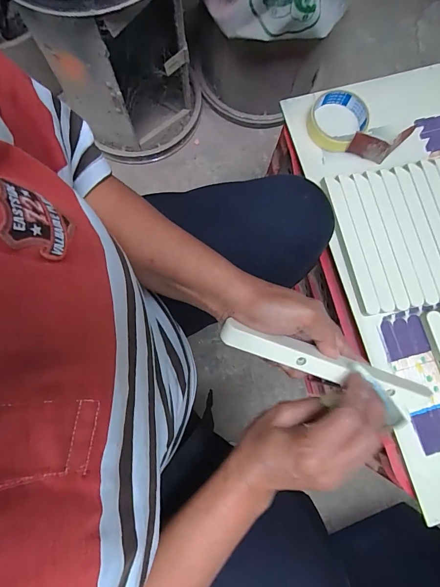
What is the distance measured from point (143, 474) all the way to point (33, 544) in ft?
0.219

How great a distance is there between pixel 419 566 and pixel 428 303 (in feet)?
1.372

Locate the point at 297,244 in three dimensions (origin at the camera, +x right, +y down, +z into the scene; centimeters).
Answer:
(8.3, -5.2, 36.5)

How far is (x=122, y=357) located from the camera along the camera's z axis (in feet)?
0.616

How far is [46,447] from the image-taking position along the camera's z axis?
149 mm

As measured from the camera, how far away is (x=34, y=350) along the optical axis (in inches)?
5.69

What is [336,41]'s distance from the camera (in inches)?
32.06

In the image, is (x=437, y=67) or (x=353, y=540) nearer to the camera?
(x=437, y=67)

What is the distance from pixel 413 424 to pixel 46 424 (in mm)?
438

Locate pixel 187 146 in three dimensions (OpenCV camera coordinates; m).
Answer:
(-0.076, -0.344, 0.804)

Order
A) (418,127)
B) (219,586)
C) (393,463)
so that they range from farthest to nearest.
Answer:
1. (418,127)
2. (393,463)
3. (219,586)

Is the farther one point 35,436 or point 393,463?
point 393,463

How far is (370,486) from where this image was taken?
68.8 centimetres

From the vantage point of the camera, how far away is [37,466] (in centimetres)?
14.6

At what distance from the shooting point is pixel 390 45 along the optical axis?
86.9 centimetres

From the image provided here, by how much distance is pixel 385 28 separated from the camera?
2.803ft

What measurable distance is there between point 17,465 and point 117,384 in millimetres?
55

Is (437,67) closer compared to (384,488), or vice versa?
(437,67)

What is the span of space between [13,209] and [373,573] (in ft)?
2.327

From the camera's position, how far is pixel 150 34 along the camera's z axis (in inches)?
23.19

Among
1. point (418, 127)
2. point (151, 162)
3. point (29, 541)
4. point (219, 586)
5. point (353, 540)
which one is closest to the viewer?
point (29, 541)

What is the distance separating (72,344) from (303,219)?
0.266 m

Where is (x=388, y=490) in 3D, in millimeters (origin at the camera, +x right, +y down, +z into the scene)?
(337, 393, 682)
